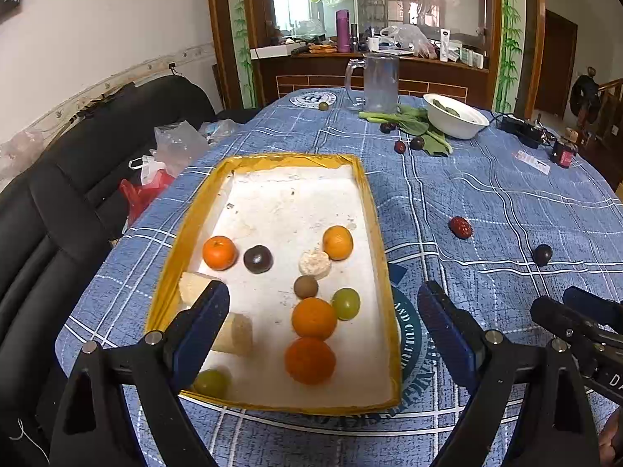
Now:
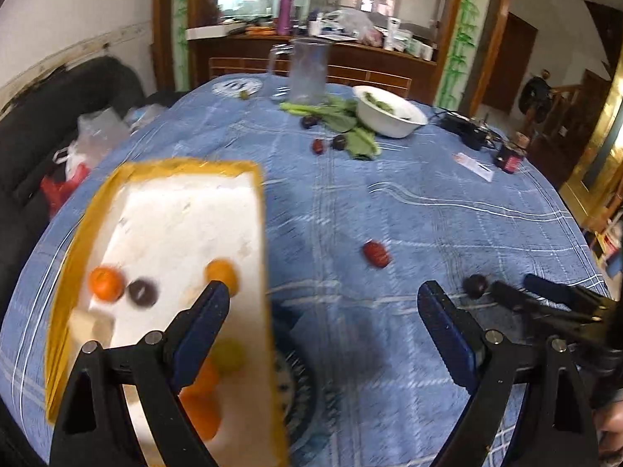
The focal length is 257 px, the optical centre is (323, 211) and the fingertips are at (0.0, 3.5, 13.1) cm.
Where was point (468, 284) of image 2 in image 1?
[536, 253]
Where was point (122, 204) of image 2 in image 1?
[229, 191]
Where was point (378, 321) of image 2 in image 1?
[468, 277]
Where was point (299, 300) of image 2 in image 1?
[405, 257]
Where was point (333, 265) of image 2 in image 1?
[430, 231]
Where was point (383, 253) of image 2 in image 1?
[467, 226]
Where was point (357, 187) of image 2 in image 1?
[439, 176]
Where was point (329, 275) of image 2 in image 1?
[427, 238]
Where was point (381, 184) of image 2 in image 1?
[458, 174]
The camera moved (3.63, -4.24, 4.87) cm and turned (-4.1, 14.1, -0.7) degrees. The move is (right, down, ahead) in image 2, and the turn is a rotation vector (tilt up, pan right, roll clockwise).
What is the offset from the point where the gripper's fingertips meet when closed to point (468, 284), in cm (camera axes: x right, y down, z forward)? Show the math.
Match in image 1: (536, 253)
Lens distortion: large, but it has little effect on this depth
Corrected for the turn = (536, 253) rotated by (4.1, -14.1, 0.7) degrees = (444, 231)
Disparity in y = 231 − 284 = -53 px
Pixels from centre = 231 − 211 = 20 px
Depth = (focal length × move down − pixels from centre × move ahead) / disparity = (257 × (-4.24) − 20 × 4.87) / (-53) = (-1089.68 − 97.4) / (-53) = -1187.08 / (-53) = 22.4 cm
Right of the camera ≈ 14.7 cm
Down from the camera ≈ 7.4 cm
Offset = (right, down, depth) − fingertips = (14.7, 7.4, 22.4) − (0.0, 3.5, 13.1) = (14.7, 3.9, 9.3) cm
Between the fingers? no
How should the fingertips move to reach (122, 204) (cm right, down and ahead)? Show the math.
Match in image 1: (229, 191)
Lens distortion: large, but it has little effect on this depth
Corrected for the turn = (229, 191) rotated by (4.1, -14.1, 0.7) degrees = (147, 167)
Disparity in y = 167 − 204 = -37 px
Pixels from centre = 167 − 211 = -44 px
Depth = (focal length × move down − pixels from centre × move ahead) / disparity = (257 × (-4.24) − (-44) × 4.87) / (-37) = (-1089.68 − (-214.28)) / (-37) = -875.4 / (-37) = 23.7 cm
Right of the camera ≈ -24.1 cm
Down from the camera ≈ -0.9 cm
Offset = (right, down, depth) − fingertips = (-24.1, -0.9, 23.7) − (0.0, 3.5, 13.1) = (-24.1, -4.4, 10.6) cm
Between the fingers? no
